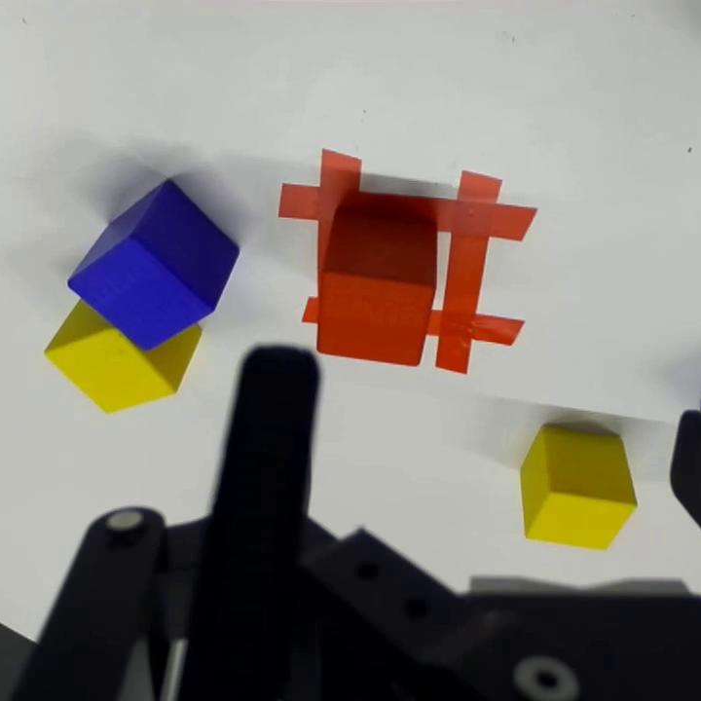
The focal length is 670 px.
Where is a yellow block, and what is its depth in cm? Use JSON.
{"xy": [125, 376], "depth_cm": 33.8}
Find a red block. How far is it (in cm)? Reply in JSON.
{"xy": [376, 280], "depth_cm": 27.6}
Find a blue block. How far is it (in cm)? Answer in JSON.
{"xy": [151, 274], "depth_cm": 29.2}
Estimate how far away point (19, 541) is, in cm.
57.5
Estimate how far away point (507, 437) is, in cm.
41.5
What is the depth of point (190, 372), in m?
0.405
